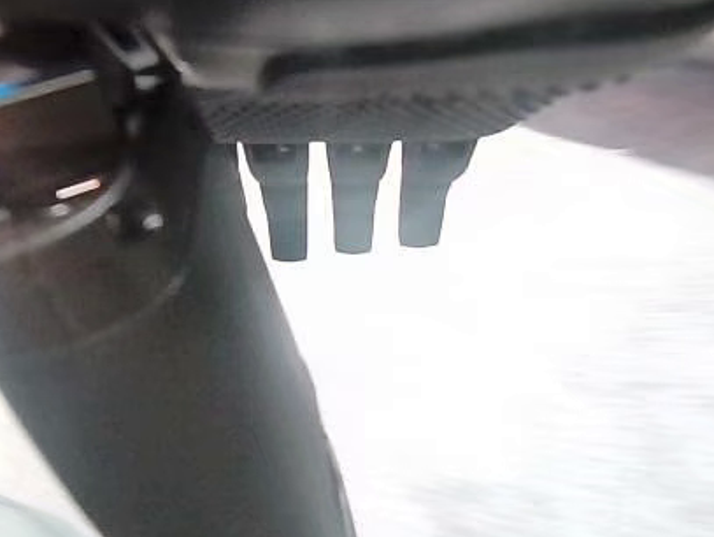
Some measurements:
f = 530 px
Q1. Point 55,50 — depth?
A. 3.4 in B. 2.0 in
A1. B

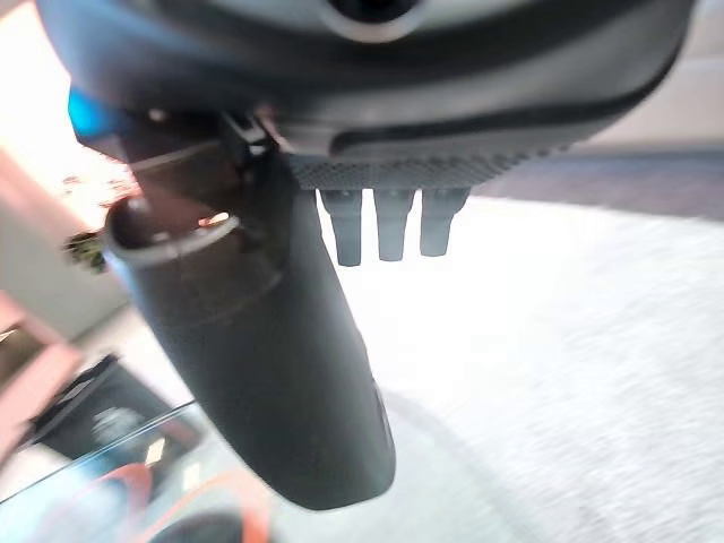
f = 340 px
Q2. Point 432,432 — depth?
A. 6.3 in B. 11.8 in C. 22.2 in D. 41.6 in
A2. C

